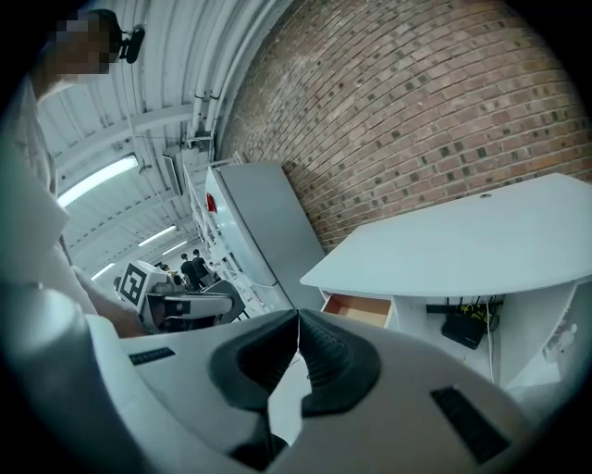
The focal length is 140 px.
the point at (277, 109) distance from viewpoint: 89.3 cm
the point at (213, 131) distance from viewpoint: 140.5 cm
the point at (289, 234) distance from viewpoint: 100.4 cm
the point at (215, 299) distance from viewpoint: 17.7 cm
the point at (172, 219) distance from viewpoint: 311.7 cm
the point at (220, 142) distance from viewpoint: 172.0 cm
